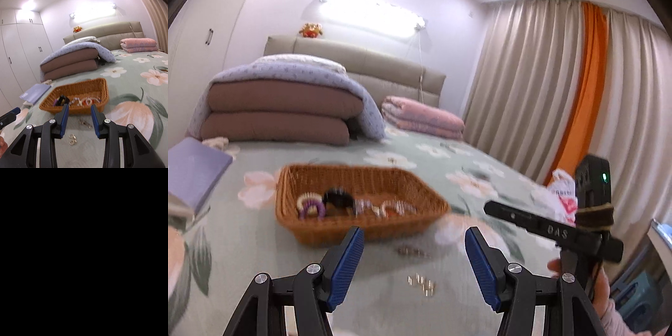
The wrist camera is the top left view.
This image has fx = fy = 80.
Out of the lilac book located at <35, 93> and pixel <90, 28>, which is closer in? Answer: the lilac book located at <35, 93>
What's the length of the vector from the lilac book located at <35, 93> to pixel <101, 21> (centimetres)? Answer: 195.6 cm
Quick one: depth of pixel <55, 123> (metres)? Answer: 0.072 m
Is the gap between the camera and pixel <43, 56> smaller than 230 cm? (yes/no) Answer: yes
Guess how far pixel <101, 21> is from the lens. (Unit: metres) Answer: 1.405 m
